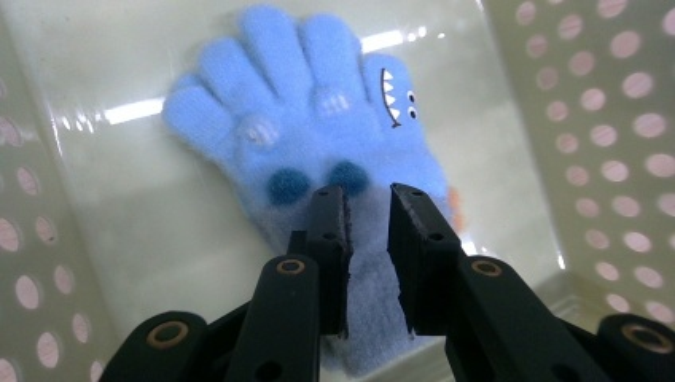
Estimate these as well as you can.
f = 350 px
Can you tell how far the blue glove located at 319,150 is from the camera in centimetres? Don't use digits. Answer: Twelve centimetres.
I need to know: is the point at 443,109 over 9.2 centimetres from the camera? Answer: Yep.
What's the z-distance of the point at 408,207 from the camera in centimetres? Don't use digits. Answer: Eight centimetres.
